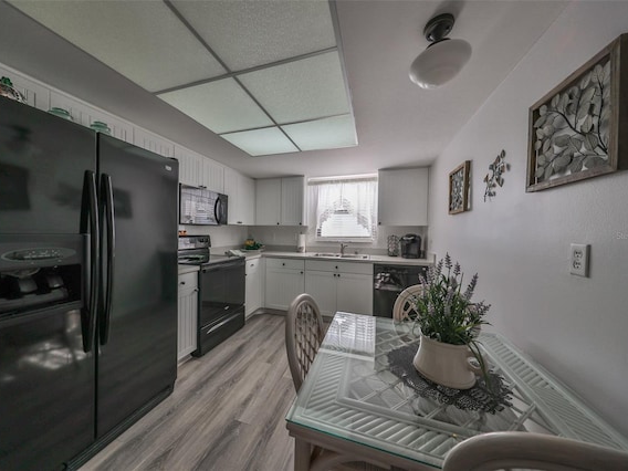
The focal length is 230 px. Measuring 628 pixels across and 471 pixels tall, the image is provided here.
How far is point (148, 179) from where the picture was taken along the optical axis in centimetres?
140

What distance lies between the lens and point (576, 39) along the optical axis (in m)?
0.90

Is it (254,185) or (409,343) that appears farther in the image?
(254,185)

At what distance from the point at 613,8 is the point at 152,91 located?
6.87ft

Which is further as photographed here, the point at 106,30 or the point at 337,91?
the point at 337,91

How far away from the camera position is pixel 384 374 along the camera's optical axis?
34.7 inches

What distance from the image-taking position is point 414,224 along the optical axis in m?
3.28

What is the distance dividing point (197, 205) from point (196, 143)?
668 mm

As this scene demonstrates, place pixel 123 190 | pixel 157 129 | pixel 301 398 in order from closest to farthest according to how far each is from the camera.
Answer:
pixel 301 398, pixel 123 190, pixel 157 129

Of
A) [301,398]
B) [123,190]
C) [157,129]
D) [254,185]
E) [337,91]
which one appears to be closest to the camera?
[301,398]

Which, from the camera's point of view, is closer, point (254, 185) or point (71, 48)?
point (71, 48)

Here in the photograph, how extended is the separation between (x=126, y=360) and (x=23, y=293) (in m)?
0.66

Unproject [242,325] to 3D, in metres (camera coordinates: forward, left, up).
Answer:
(2.86, 0.92, -1.14)

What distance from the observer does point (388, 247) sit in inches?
140

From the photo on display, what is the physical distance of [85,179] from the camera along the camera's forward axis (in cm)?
108

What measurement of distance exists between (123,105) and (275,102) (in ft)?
3.73

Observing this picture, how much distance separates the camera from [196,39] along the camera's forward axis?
1.05 m

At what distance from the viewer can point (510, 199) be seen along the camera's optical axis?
128cm

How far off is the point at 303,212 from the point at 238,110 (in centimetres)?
208

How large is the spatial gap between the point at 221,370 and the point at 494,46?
2.81 metres

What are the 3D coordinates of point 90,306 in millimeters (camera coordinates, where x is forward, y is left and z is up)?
(1074, 1115, -352)

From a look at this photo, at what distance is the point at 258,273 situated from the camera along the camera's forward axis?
3.30 m

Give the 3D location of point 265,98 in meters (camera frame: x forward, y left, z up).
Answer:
(1.54, 0.34, 0.93)
